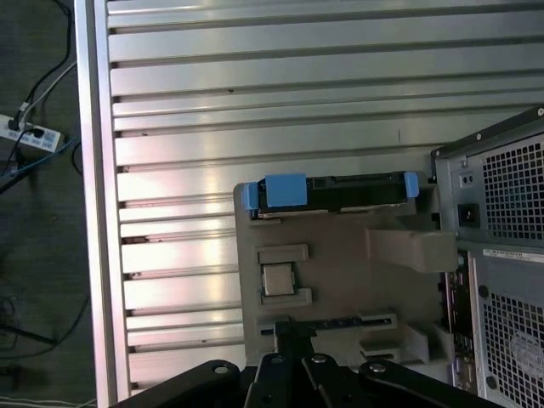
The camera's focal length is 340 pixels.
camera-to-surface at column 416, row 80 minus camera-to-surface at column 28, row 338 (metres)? -0.782m
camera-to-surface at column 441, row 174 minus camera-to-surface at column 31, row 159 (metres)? -0.823m
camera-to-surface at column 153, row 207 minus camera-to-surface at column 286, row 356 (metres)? 0.260m
